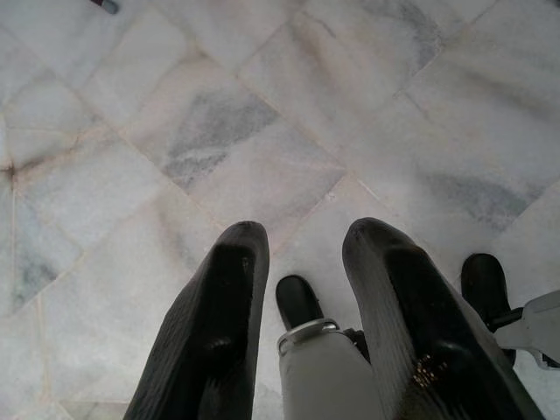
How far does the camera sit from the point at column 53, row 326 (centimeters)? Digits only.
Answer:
70.7
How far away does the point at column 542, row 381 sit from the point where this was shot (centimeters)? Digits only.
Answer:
61.9
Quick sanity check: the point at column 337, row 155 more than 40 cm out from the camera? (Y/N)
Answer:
Y.
